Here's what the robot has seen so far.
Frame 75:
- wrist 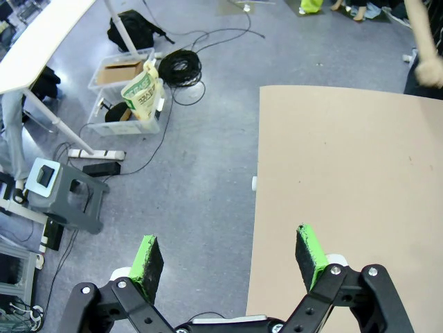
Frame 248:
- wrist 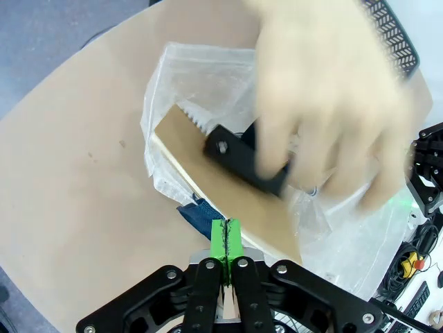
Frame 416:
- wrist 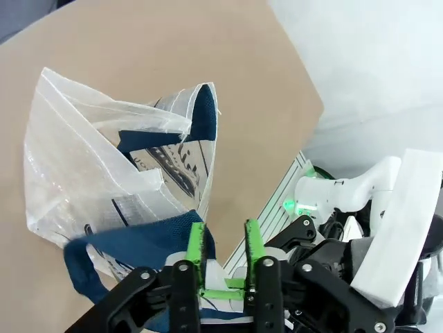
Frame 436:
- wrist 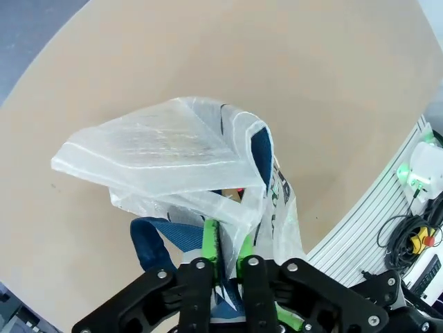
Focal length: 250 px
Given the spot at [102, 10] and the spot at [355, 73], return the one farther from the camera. the spot at [355, 73]
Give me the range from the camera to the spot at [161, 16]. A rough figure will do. 0.3 m
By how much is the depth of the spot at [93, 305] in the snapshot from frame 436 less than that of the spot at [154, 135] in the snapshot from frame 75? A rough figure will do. 1.3 m
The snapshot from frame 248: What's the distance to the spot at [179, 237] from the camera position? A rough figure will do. 0.4 m
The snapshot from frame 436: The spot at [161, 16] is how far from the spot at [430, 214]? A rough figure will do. 1.1 m
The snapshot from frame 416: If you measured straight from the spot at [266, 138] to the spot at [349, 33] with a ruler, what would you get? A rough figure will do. 0.7 m
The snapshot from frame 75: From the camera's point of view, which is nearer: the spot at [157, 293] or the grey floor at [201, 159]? the spot at [157, 293]
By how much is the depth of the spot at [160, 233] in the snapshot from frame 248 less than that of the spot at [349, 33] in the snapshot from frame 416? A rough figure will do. 0.4 m
